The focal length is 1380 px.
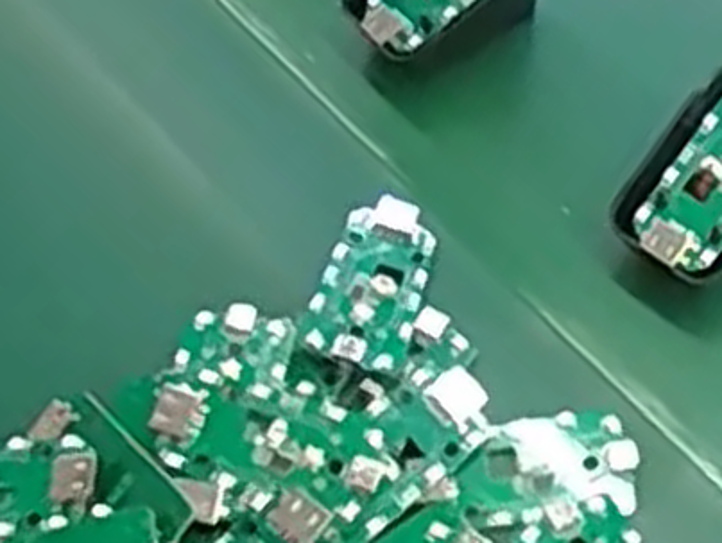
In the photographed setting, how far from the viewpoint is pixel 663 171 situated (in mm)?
428

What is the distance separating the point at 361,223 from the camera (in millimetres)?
436

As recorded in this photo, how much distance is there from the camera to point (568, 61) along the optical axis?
490 mm

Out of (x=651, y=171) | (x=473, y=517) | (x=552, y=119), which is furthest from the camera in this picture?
(x=552, y=119)

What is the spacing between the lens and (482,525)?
0.385m

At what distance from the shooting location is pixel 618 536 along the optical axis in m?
0.377

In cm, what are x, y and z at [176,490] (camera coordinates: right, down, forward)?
(-5.0, 6.0, 38.7)

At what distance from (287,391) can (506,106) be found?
14.2cm

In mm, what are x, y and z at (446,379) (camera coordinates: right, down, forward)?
(25, 31, 402)

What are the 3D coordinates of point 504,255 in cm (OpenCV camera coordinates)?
(4.6, -0.5, 43.9)

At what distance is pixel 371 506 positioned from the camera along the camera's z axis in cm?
38.6

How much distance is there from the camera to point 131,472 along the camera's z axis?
39.3cm

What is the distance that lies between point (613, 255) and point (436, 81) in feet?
0.313

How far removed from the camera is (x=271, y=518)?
380 mm

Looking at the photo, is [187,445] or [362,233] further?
[362,233]

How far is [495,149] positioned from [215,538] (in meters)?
0.169

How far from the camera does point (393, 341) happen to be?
0.414m

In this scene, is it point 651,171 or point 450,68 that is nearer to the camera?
point 651,171

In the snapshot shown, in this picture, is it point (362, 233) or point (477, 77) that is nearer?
point (362, 233)

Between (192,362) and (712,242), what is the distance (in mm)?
160

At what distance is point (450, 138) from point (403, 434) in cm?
12.4

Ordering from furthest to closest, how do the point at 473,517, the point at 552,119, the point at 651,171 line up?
1. the point at 552,119
2. the point at 651,171
3. the point at 473,517

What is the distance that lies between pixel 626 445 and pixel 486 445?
4.0 cm
